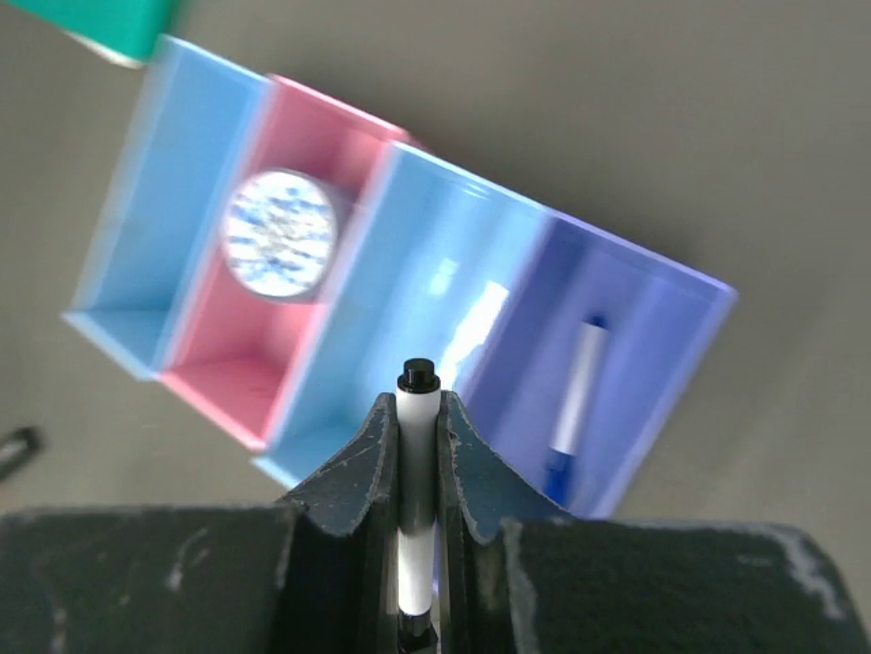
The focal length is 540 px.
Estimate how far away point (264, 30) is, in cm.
34.5
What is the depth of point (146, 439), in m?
0.400
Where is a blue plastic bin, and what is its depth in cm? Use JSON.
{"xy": [200, 101], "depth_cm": 30.0}
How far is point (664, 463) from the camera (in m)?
0.269
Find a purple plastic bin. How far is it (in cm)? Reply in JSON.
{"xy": [663, 309], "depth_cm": 26.2}
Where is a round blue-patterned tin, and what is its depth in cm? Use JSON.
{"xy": [282, 217], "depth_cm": 25.7}
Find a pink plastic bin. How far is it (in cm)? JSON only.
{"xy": [237, 350], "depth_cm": 33.0}
